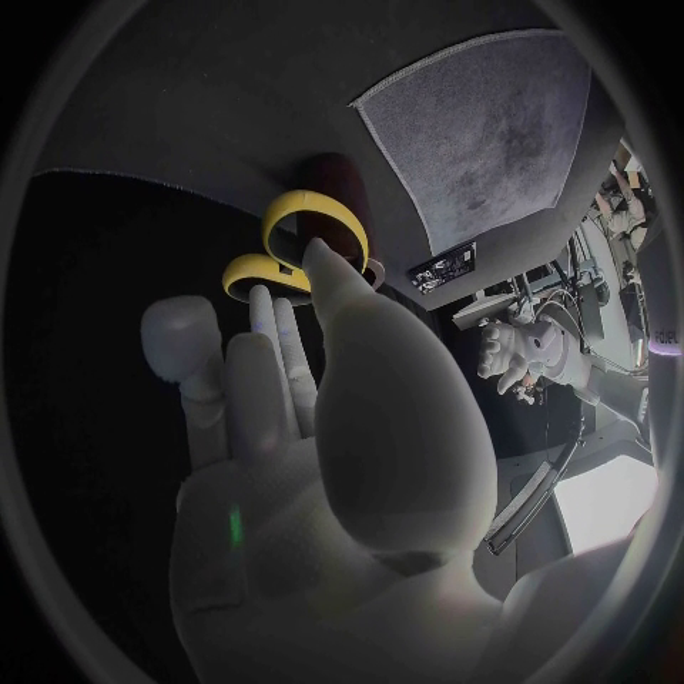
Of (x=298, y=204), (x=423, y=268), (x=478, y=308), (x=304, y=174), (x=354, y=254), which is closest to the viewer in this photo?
(x=298, y=204)

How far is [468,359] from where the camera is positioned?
83.46 inches

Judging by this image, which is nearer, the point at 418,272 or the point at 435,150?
the point at 435,150

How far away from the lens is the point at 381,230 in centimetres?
29.2

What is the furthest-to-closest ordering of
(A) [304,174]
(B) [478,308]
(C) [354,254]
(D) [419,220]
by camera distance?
(B) [478,308]
(D) [419,220]
(A) [304,174]
(C) [354,254]

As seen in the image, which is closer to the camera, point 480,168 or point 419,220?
point 480,168

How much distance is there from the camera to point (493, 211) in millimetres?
248

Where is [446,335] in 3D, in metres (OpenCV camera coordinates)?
(1.471, -0.060, 2.328)

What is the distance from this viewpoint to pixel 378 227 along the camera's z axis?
11.23 inches

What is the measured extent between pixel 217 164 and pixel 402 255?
0.348 meters

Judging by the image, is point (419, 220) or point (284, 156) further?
point (419, 220)

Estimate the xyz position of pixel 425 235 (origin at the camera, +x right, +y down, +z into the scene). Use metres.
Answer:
(0.165, -0.158, 0.316)

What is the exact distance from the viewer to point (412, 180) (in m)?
0.201

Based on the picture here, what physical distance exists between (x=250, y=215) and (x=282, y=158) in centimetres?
8.2

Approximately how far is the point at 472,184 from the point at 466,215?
0.230ft

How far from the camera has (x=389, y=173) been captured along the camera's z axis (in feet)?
0.632

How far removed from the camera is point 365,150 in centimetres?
16.4

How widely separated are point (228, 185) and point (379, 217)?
0.691 ft

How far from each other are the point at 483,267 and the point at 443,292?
0.167 m

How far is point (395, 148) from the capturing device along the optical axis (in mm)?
161

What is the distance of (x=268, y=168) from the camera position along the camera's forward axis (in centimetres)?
16.7

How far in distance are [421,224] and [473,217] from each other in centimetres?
10.6

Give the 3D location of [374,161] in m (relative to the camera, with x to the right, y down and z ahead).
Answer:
(0.042, -0.161, 0.178)
